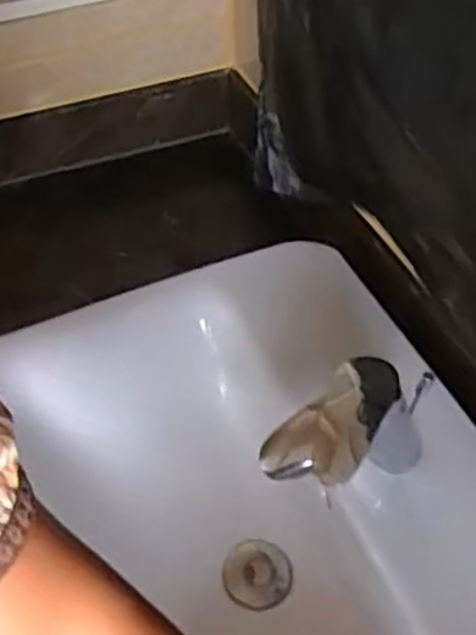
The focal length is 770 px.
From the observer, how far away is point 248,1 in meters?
1.033

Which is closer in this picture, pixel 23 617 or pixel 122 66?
pixel 23 617

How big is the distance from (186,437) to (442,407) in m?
0.251

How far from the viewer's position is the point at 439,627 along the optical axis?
638 millimetres

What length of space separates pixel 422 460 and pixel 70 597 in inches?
16.07

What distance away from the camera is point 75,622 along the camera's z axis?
13.86 inches

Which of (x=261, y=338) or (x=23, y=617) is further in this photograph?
(x=261, y=338)

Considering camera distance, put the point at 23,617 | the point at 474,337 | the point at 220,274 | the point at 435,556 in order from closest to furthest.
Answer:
1. the point at 23,617
2. the point at 435,556
3. the point at 474,337
4. the point at 220,274

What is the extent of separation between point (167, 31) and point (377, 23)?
18.20 inches

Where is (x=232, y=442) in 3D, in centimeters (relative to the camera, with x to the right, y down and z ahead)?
(-0.7, 12.2, 78.9)

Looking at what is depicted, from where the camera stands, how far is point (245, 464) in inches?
30.95

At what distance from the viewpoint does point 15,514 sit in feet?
1.002

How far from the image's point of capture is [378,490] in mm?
683

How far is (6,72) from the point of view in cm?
101.5

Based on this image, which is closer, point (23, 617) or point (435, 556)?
point (23, 617)

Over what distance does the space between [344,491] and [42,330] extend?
346 mm

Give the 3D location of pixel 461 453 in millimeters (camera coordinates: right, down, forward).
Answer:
(186, 111, 682)

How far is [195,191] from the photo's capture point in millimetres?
1118

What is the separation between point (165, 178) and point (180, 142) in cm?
7.0

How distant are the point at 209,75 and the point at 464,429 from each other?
0.656 meters

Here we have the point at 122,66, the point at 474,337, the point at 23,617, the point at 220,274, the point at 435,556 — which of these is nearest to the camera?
the point at 23,617

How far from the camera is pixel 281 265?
839 millimetres

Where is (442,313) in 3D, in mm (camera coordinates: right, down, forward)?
(197, -7, 776)
